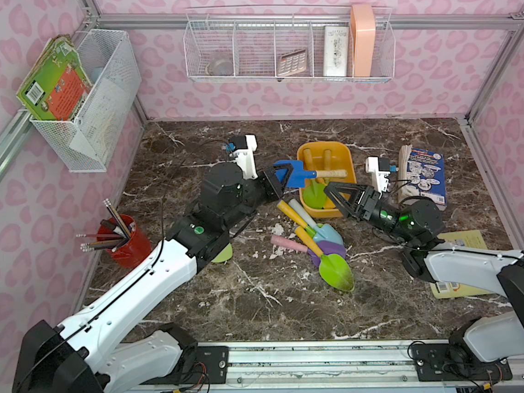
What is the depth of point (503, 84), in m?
1.113
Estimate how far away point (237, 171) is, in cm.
57.1
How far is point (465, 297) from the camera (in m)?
0.839
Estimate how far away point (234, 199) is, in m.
0.573
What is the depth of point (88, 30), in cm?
90.0
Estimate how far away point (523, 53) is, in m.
1.011
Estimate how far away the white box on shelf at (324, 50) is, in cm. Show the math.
Opposite edges: (323, 76), (324, 25)
Actual span ≈ 13.8 cm
Span in the image = √((324 − 323)² + (76 − 25)²) = 51 px
Focal length ≈ 340 px
Depth = focal length × actual span ÷ span in the image = 340 × 13.8 ÷ 51 = 92.0 cm
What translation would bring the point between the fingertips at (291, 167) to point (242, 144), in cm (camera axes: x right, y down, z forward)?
-9.7, -4.9, -6.2
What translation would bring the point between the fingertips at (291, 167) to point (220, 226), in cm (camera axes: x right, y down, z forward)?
-11.9, 8.7, -16.6
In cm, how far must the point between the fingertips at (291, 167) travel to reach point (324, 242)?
28.4
